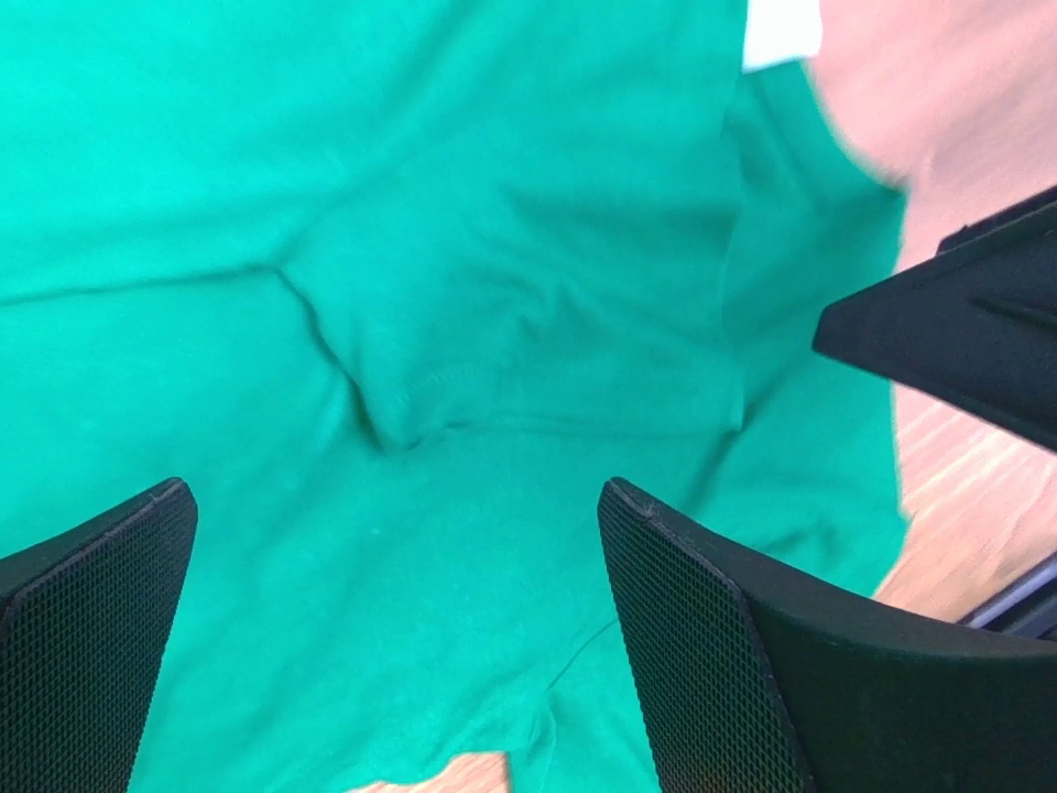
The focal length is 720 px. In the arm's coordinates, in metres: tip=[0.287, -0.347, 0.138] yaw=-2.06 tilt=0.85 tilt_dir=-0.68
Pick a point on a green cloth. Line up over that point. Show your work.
Green cloth: at (388, 262)
Spot straight below the gripper: (342, 445)
Gap right in the image ≈ 0.017 m
Gap up in the image ≈ 0.068 m
Image right, in the arm's axes = (cos(yaw), sin(yaw)) = (cos(-2.06), sin(-2.06)) = (-0.470, -0.883)
Image up, in the arm's axes = (-sin(yaw), cos(yaw)) = (0.883, -0.470)
Move = gap right × image right + gap up × image up = 0.017 × (-0.470, -0.883) + 0.068 × (0.883, -0.470) = (0.052, -0.047) m
Goal = tip + move = (0.287, -0.347) + (0.052, -0.047) = (0.339, -0.394) m
Length of the move = √(0.052² + (-0.047)²) = 0.070 m
Lined up before moving (within 0.02 m)? 0.070 ≥ 0.02, so no
